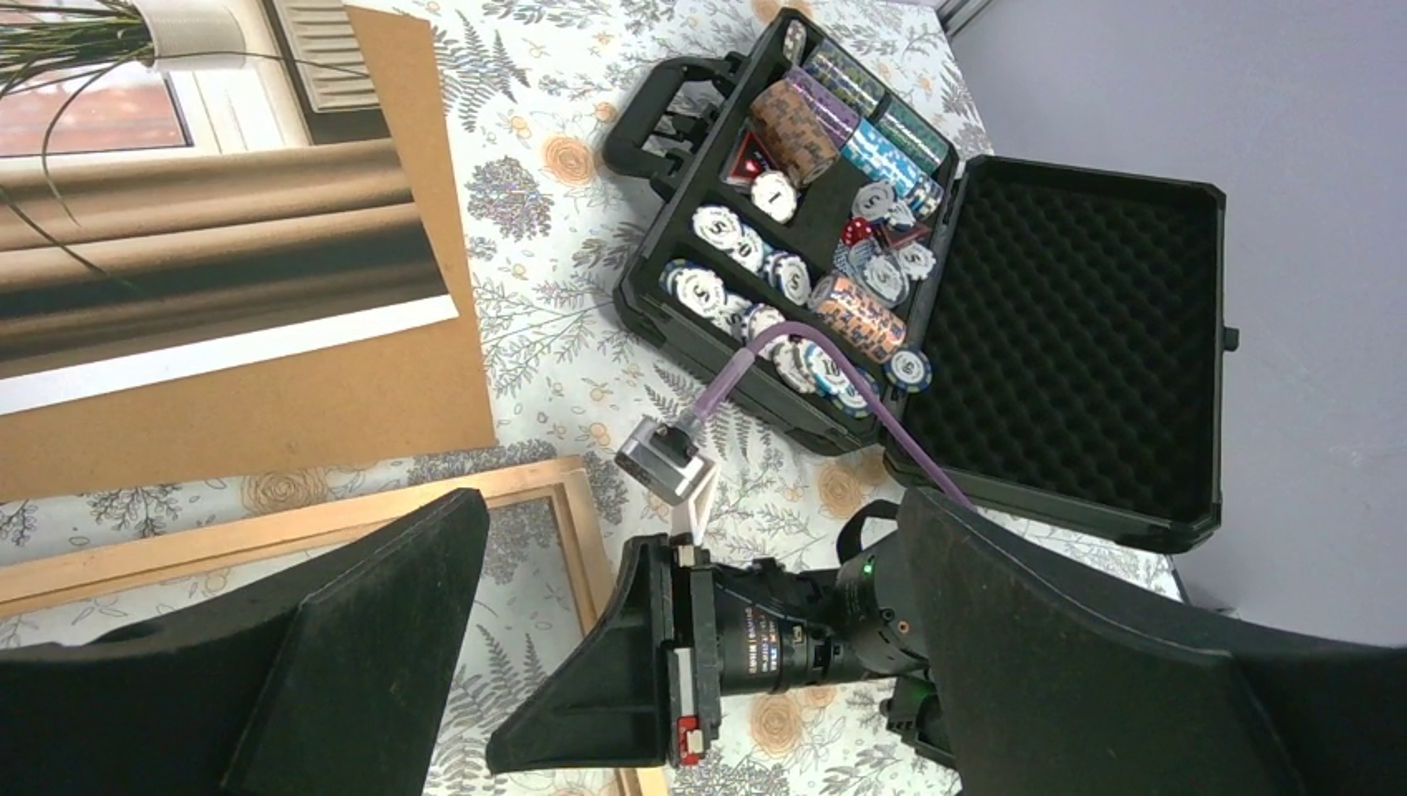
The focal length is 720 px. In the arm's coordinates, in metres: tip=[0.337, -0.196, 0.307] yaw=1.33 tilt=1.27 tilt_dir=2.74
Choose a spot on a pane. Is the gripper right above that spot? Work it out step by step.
Pane: at (120, 116)
Spot straight below the gripper: (450, 603)
Gap right in the picture ≈ -0.202 m
Gap up in the picture ≈ 0.242 m
Picture right, in the arm's axes = (cos(yaw), sin(yaw)) = (cos(1.33), sin(1.33)) = (0.238, 0.971)
Picture up, in the arm's axes = (-sin(yaw), cos(yaw)) = (-0.971, 0.238)
Move = gap right * picture right + gap up * picture up = -0.202 * (0.238, 0.971) + 0.242 * (-0.971, 0.238) = (-0.283, -0.139) m
New position = tip + move = (0.337, -0.196) + (-0.283, -0.139) = (0.054, -0.335) m
Length of the move = sqrt((-0.283)^2 + (-0.139)^2) = 0.315 m
Lined up (within 0.02 m)? 0.315 >= 0.02, so no
